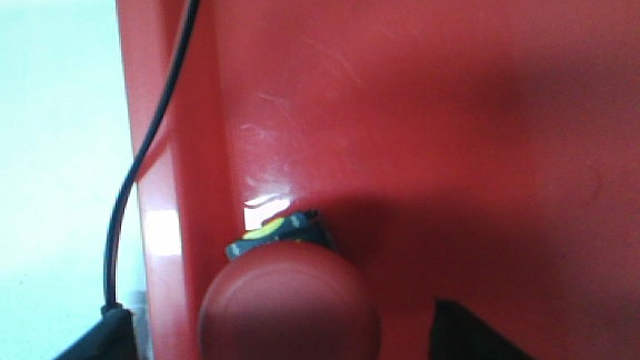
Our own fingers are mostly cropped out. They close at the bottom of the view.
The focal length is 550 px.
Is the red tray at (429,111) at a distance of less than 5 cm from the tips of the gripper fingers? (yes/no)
No.
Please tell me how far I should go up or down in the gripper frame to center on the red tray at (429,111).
Up by 3.4 cm.
